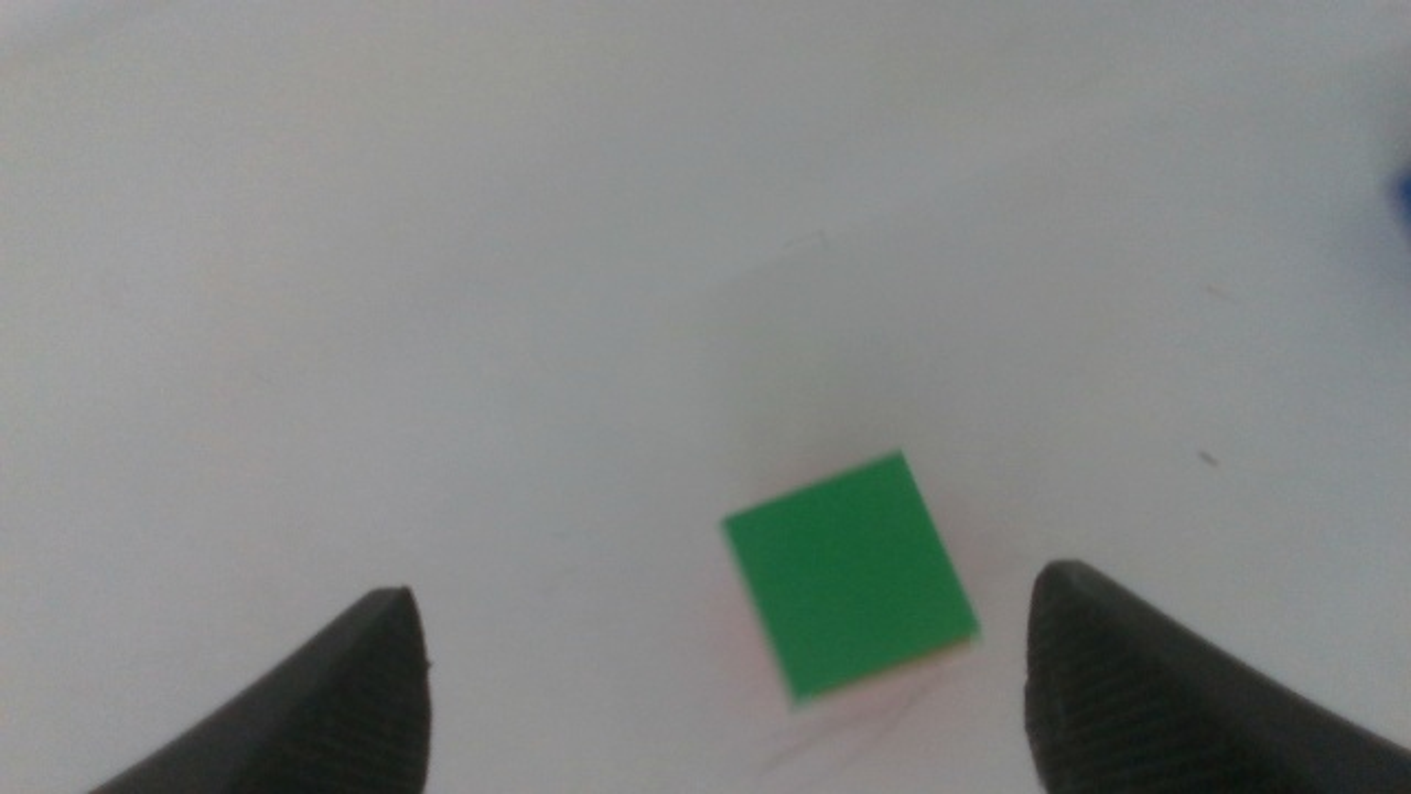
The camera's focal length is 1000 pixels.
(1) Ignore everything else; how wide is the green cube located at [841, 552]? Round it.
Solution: Something like 0.05 meters.
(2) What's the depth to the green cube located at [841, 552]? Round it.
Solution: About 0.24 meters from the camera.
